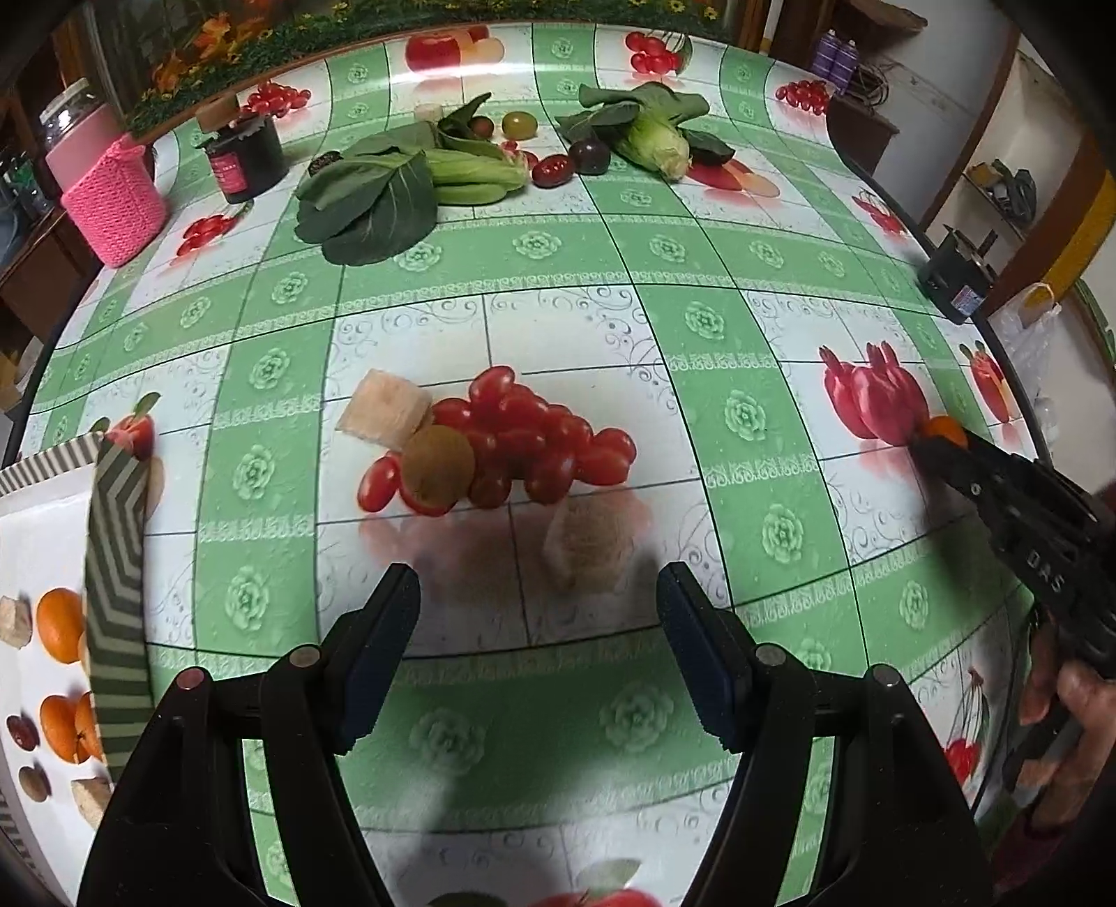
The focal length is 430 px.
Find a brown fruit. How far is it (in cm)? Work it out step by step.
Pixel: (436, 464)
Edges: (438, 425), (438, 509)
Apparent span = 509 - 425 = 84 px
Physical span: about 2.5 cm
Depth = focal length * physical span / apparent span = 430 * 2.5 / 84 = 12.8 cm
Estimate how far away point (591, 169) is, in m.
0.22
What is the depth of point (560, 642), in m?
0.12
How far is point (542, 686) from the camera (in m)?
0.12
